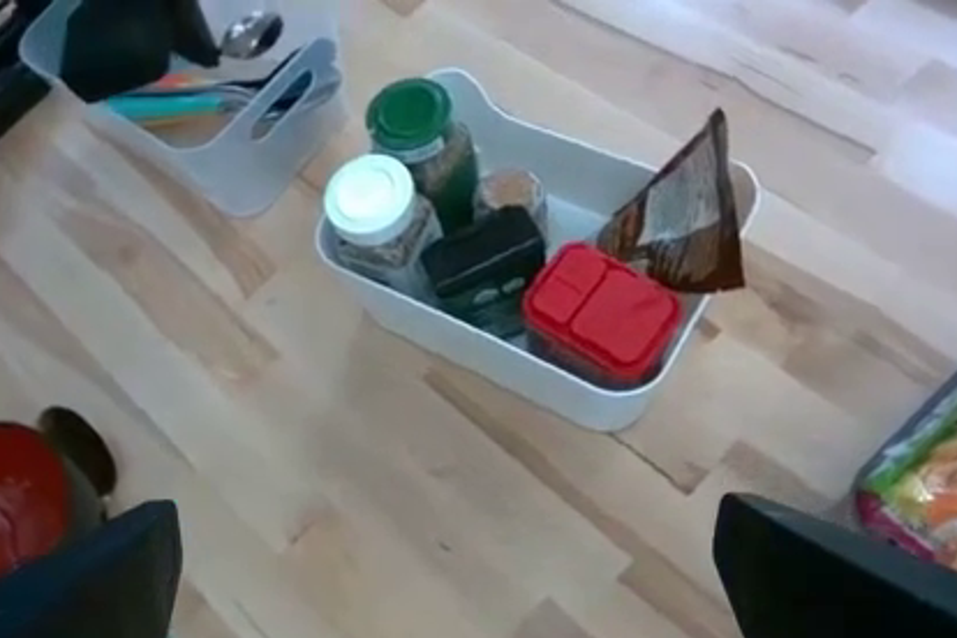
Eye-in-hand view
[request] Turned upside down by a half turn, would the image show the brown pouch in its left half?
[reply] yes
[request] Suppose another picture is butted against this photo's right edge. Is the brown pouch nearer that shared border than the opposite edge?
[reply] yes
